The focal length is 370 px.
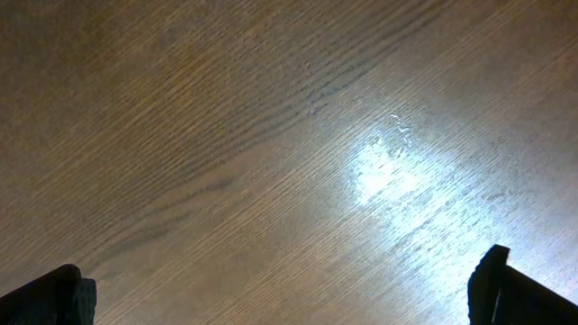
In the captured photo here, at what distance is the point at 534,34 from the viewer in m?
0.264

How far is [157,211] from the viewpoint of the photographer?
0.226 meters

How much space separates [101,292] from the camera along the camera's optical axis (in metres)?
0.231

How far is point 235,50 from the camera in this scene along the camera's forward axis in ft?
0.696

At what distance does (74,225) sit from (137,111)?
8.1 centimetres

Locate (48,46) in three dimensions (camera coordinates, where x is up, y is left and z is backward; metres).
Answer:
(0.063, 0.130, -0.185)

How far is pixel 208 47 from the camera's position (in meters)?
0.208

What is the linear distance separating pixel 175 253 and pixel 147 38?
0.135m

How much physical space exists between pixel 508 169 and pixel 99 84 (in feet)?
0.964

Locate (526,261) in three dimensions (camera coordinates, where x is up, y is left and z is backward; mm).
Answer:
(-84, -200, -323)

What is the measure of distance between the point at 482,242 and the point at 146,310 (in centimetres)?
26.2

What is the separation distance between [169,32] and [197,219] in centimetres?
11.6

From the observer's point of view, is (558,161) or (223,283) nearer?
(223,283)

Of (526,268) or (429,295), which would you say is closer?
(429,295)

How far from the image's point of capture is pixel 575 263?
0.339 m

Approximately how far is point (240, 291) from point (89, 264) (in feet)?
0.333

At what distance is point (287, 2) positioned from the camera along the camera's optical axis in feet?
0.699

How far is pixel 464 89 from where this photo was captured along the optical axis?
261 millimetres

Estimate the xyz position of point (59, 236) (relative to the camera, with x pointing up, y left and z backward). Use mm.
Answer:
(-45, 141, -213)

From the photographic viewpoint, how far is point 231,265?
0.819 ft

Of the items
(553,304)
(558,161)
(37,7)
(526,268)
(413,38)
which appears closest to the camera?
(553,304)

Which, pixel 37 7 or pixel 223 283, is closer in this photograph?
pixel 37 7

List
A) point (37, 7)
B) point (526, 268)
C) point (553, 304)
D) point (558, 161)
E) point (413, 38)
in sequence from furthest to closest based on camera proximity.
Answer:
point (526, 268)
point (558, 161)
point (413, 38)
point (37, 7)
point (553, 304)
